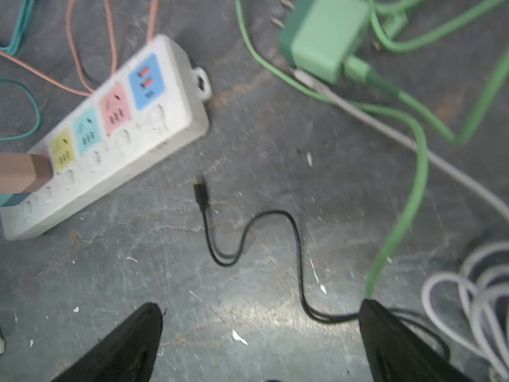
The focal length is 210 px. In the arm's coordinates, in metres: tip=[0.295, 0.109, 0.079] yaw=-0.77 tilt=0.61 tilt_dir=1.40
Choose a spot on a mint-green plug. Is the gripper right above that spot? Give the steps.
Mint-green plug: pixel (321, 43)
Going straight down, the gripper lands at: (296, 263)
Offset right in the picture ≈ 0.022 m
Offset up in the picture ≈ 0.137 m
Picture right, in the arm's axes = (cos(yaw), sin(yaw)) = (cos(-0.77), sin(-0.77)) = (0.718, -0.696)
Picture up, in the arm's axes = (-sin(yaw), cos(yaw)) = (0.696, 0.718)
Move = offset right × picture right + offset up × picture up = 0.022 × (0.718, -0.696) + 0.137 × (0.696, 0.718) = (0.111, 0.083) m
Goal = tip + move = (0.295, 0.109) + (0.111, 0.083) = (0.406, 0.192) m
Distance to move = √(0.111² + 0.083²) = 0.139 m
Lined up (within 0.02 m)? 0.139 ≥ 0.02, so no
